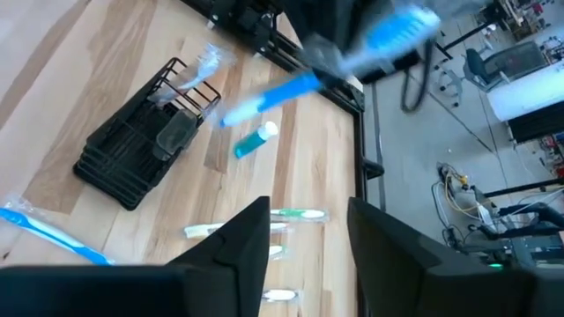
Within 5 cm, is the end effector aimed at the blue toothbrush at pixel column 303, row 84?
[a] Yes [b] No
Answer:
a
What is the forward (approach-axis) distance from the jaw tips to the blue toothbrush at pixel column 303, row 84?
[a] 9 cm [b] 15 cm
Answer:
a
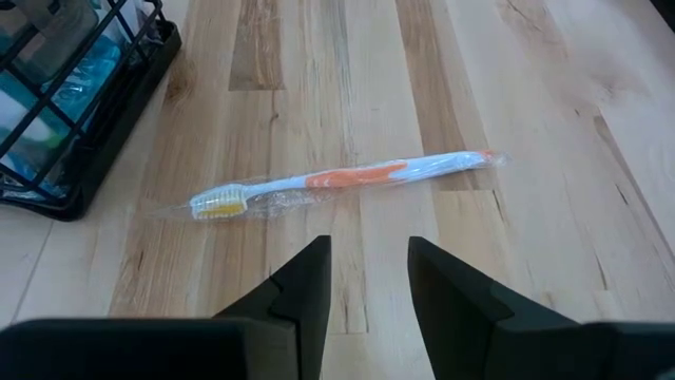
Within 2.2 cm, is the end effector aimed at the wrapped orange-handled toothbrush at pixel column 348, row 176?
[a] No [b] Yes
Answer:
b
What is the forward (approach-axis) distance from the jaw tips to the wrapped orange-handled toothbrush at pixel column 348, row 176?
[a] 10 cm [b] 18 cm [c] 57 cm [d] 32 cm
Answer:
a
